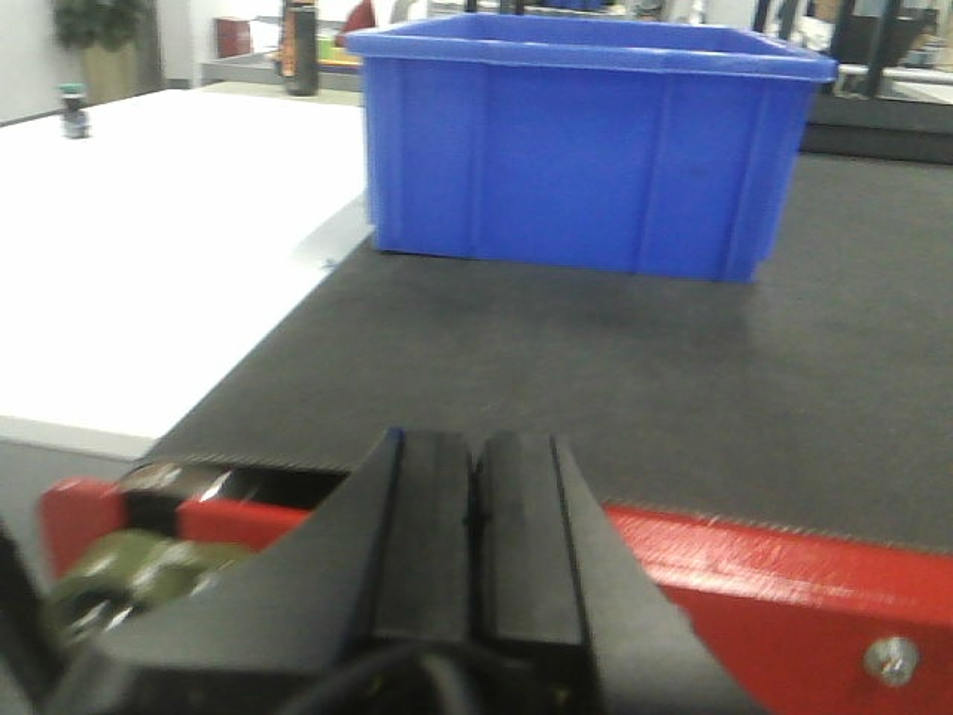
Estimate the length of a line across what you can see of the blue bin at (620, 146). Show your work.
True size ≈ 31.5 cm
Opposite edges: (367, 127), (794, 159)
Size in pixels = √((794 - 367)² + (159 - 127)²) = 428 px
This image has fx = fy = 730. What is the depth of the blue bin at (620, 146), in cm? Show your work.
Distance = focal length · true size / size in pixels = 730 · 31.5 / 428 = 53.7 cm
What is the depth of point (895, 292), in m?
0.588
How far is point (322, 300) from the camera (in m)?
0.527
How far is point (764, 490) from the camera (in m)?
0.344
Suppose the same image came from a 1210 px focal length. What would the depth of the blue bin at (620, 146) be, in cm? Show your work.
Distance = focal length · true size / size in pixels = 1210 · 31.5 / 428 = 89.1 cm
